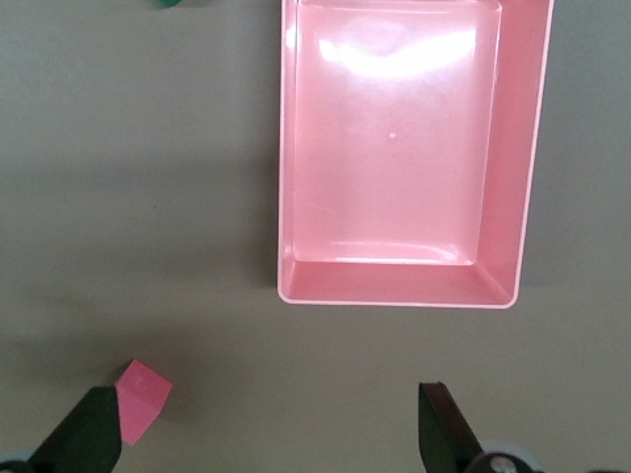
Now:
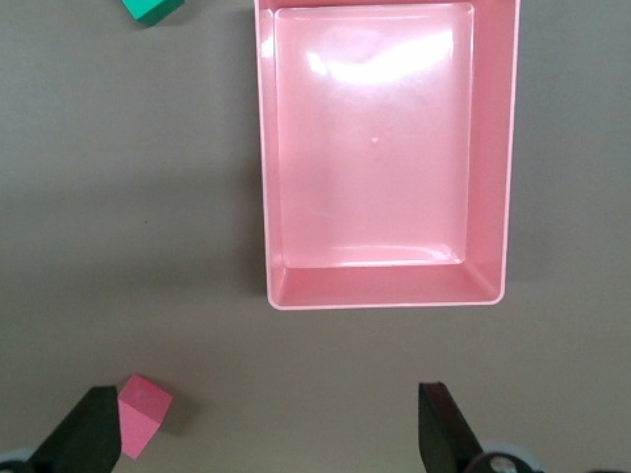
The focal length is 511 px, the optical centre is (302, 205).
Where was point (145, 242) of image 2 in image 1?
[153, 227]
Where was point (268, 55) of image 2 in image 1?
[291, 44]
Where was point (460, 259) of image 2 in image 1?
[471, 261]
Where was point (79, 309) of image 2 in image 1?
[82, 292]
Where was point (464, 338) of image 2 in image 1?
[470, 340]
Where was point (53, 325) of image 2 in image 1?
[55, 306]
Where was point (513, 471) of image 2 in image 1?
on the gripper
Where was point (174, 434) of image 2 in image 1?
[172, 421]
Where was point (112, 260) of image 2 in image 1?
[118, 244]
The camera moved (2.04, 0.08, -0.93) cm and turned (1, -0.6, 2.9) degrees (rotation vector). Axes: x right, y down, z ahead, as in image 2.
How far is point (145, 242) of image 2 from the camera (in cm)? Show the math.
Match in image 1: (153, 227)
Lens distortion: small
With the camera's turn undone = (153, 227) rotated by (-1, 0.6, -2.9) degrees = (160, 243)
Shift in x = 160 - 145 = 15 px
Pixels from centre = 160 - 302 = -142 px
Depth = (focal length · move right - pixels from centre · move ahead) / shift = (511 · 2.04 - (-142) · (-0.93)) / 15 = (1042.44 - 132.06) / 15 = 910.38 / 15 = 60.7 cm
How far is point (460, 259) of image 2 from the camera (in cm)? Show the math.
Match in image 1: (471, 261)
Lens distortion: small
With the camera's turn undone = (471, 261) rotated by (-1, 0.6, -2.9) degrees = (480, 261)
Shift in x = 480 - 460 = 20 px
Pixels from centre = 480 - 302 = 178 px
Depth = (focal length · move right - pixels from centre · move ahead) / shift = (511 · 2.04 - 178 · (-0.93)) / 20 = (1042.44 - (-165.54)) / 20 = 1207.98 / 20 = 60.4 cm
